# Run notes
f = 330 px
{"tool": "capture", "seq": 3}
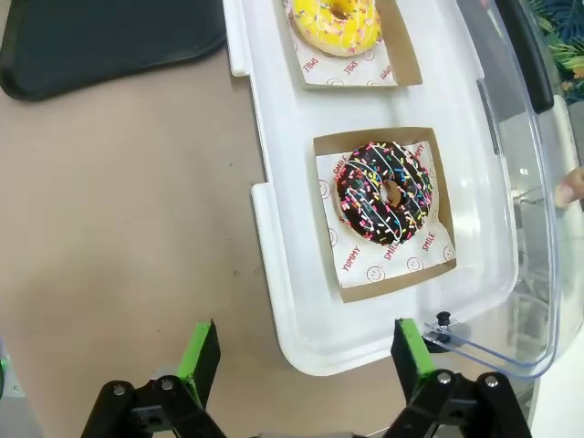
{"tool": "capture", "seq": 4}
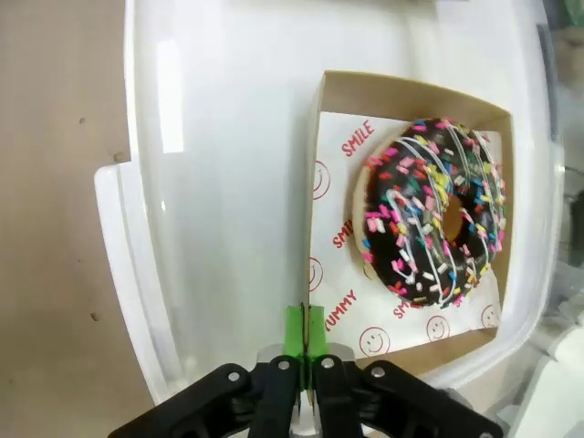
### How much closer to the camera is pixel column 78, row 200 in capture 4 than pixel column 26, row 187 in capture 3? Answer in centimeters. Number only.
10.7

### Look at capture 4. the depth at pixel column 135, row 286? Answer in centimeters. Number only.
11.9

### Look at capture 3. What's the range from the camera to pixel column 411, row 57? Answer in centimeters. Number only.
29.3

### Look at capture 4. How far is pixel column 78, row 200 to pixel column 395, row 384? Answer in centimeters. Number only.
14.7

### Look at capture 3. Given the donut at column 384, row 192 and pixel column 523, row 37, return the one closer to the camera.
pixel column 523, row 37

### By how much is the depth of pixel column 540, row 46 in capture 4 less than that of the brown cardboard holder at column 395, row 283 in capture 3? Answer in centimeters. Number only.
11.9

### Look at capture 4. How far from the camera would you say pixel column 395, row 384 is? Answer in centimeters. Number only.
8.6

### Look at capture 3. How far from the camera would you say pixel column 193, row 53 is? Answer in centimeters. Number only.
26.7

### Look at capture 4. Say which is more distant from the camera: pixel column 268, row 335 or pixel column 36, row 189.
pixel column 268, row 335

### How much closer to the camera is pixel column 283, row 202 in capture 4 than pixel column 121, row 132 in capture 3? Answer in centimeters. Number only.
10.7

